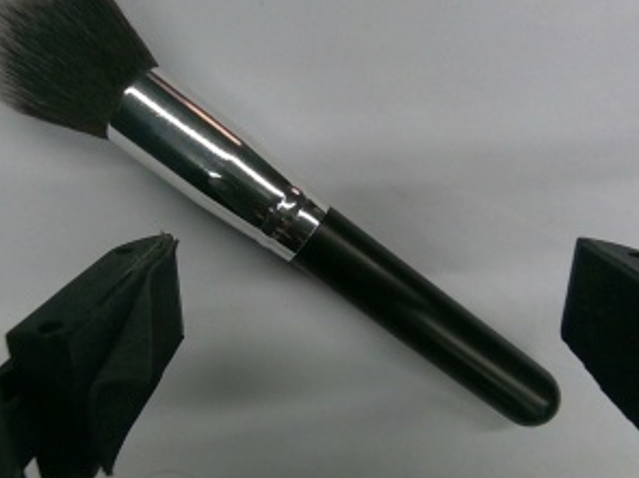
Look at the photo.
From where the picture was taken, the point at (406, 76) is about thirteen centimetres away.
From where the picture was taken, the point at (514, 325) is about thirteen centimetres away.
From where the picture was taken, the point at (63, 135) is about twelve centimetres away.
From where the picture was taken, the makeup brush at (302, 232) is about eleven centimetres away.
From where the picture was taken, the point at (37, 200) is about twelve centimetres away.
